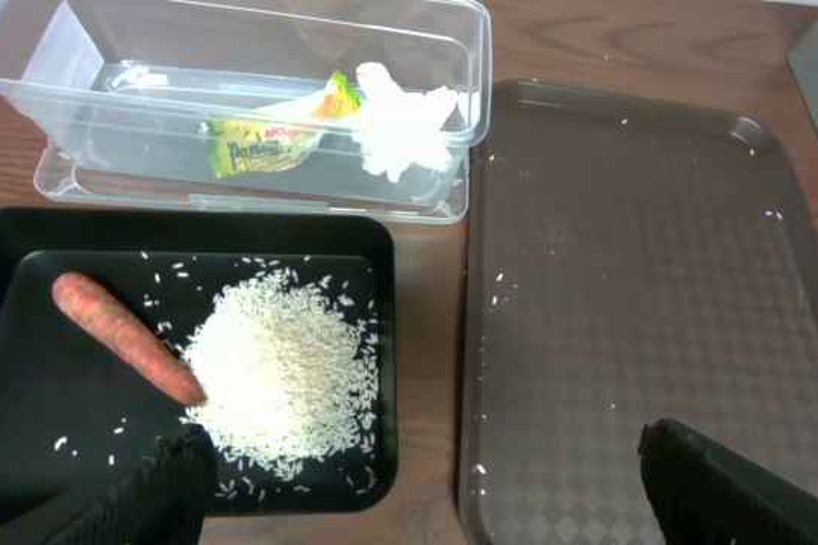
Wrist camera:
The black tray at pixel (35, 385) lies to the gripper's left.
